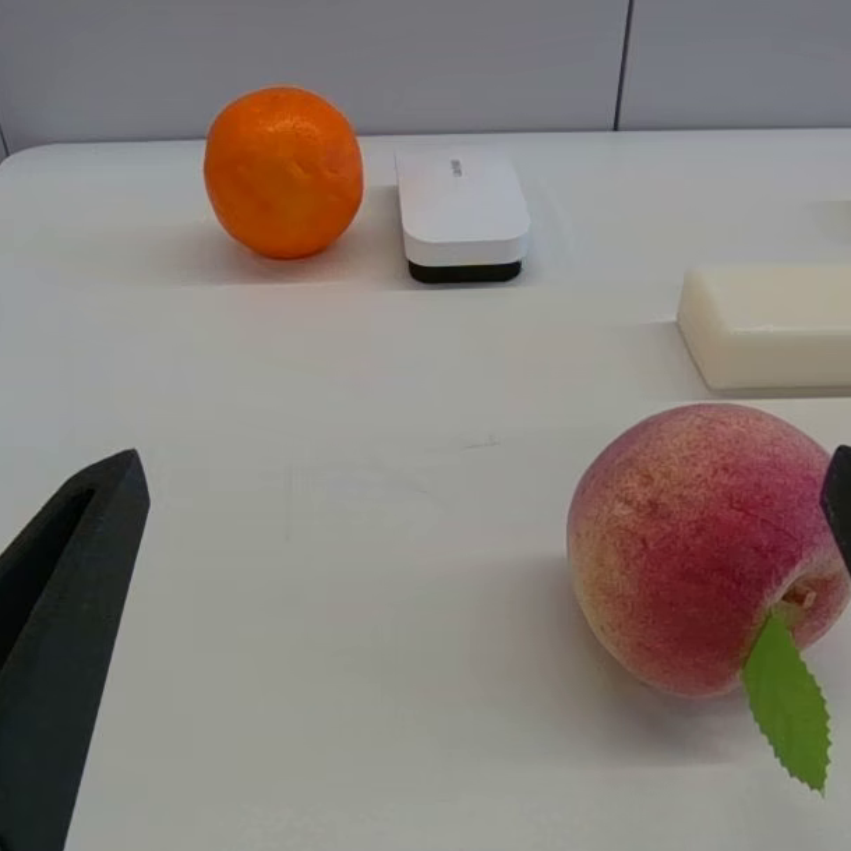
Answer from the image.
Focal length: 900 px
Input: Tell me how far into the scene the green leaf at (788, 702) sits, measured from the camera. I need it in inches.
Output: Roughly 8 in from the viewpoint.
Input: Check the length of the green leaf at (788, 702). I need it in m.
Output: That's around 0.04 m.
